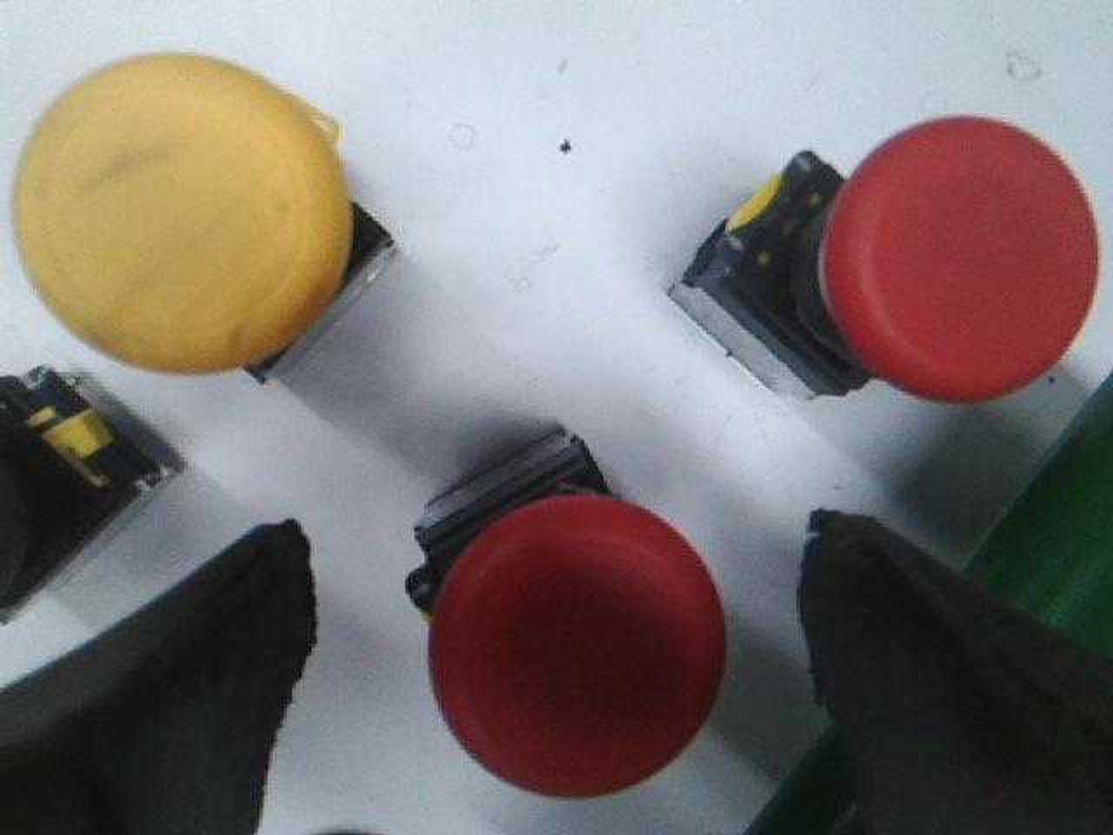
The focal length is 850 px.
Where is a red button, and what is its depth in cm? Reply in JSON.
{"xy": [960, 247], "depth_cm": 11.5}
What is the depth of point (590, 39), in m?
0.182
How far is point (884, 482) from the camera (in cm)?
19.5
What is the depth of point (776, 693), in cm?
19.4
